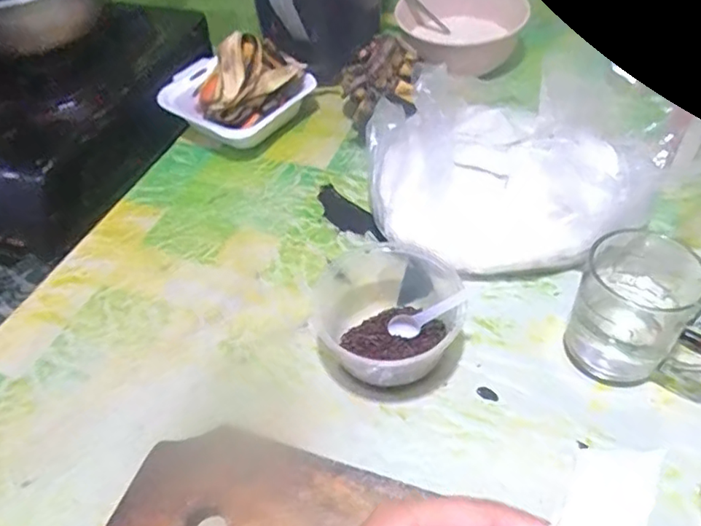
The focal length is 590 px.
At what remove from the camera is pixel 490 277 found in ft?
1.55

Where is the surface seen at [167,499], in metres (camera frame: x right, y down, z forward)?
(-0.110, 0.143, 0.354)

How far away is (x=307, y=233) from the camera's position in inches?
20.75

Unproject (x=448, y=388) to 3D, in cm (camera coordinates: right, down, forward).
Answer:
(6.9, 8.9, 41.2)

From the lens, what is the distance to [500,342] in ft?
1.43

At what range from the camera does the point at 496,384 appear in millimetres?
412

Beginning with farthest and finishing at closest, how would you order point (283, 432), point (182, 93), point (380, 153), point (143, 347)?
point (182, 93), point (380, 153), point (143, 347), point (283, 432)

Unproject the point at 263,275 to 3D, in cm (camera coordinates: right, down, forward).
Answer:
(-7.4, 1.0, 49.7)

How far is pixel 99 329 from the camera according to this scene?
470 mm

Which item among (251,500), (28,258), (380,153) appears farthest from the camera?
(28,258)

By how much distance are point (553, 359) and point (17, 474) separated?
377mm

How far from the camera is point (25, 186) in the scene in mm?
577

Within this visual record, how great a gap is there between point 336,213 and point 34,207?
0.30 metres

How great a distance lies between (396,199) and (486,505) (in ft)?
0.95

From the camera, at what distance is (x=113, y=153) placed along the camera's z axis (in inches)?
24.45

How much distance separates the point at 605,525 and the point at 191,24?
731 mm

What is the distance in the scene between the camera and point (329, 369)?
425 millimetres

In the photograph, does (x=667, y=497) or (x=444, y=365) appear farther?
(x=444, y=365)

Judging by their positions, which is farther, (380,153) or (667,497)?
(380,153)

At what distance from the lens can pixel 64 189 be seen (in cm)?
59.0

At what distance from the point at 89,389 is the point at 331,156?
319 millimetres

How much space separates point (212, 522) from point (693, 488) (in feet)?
0.97

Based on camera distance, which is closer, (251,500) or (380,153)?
(251,500)
